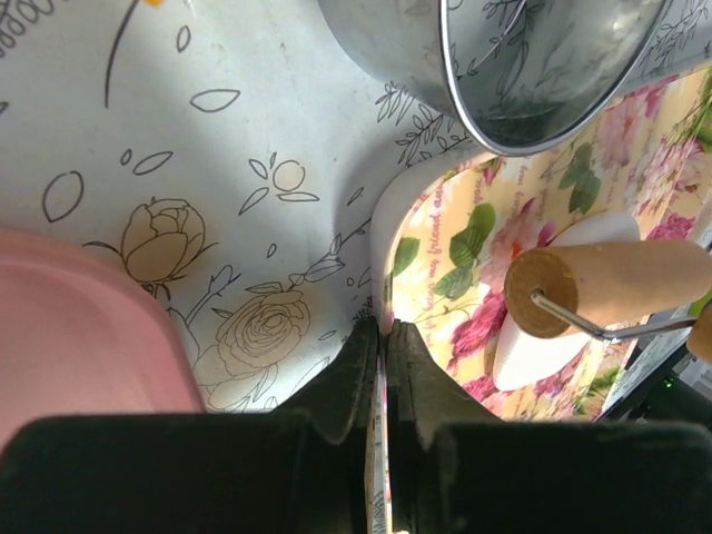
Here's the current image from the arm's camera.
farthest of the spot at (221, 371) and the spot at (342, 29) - the spot at (221, 371)
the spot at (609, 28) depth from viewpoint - 4 inches
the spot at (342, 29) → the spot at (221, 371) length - 3 inches
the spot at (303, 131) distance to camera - 4 inches
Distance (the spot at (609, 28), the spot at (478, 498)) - 4 inches
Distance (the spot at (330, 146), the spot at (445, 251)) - 2 inches
